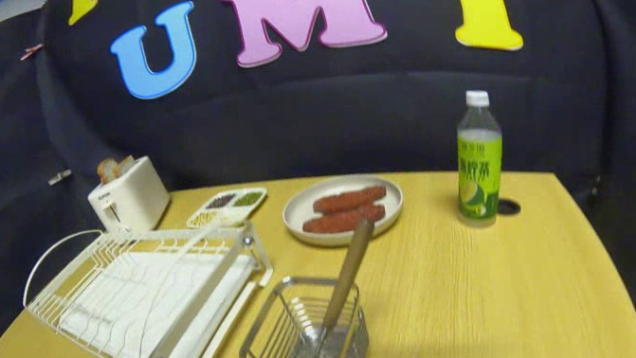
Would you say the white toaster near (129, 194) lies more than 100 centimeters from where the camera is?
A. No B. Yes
A
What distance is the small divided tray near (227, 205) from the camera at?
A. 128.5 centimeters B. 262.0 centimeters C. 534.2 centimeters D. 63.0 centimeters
D
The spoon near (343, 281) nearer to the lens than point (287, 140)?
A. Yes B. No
A
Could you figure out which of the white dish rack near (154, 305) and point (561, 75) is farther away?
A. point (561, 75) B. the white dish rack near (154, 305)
A
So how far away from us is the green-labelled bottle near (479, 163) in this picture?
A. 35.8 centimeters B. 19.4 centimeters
A
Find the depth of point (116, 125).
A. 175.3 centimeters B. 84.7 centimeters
B
